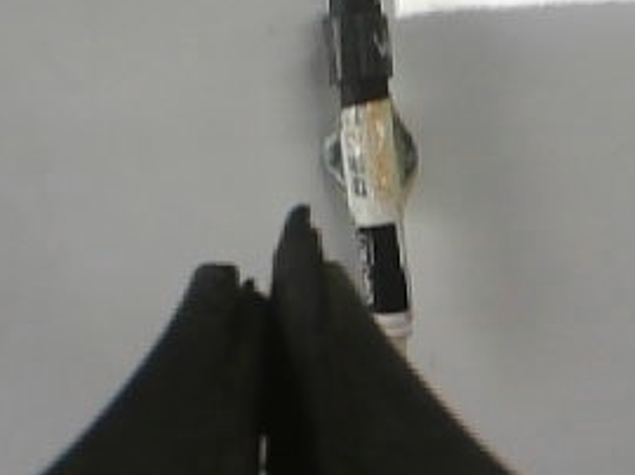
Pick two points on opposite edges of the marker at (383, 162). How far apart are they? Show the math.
Actual size: about 2.8 cm
Edges: (328, 162), (415, 162)
Size in the image = 415 - 328 = 87 px
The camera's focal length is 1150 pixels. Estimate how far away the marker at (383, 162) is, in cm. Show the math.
Distance = focal length * actual size / size in the image = 1150 * 2.8 / 87 = 37.0 cm
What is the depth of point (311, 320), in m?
0.107
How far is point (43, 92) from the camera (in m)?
0.382
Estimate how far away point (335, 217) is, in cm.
37.8
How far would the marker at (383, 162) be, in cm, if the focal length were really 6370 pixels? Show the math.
Distance = focal length * actual size / size in the image = 6370 * 2.8 / 87 = 205.0 cm
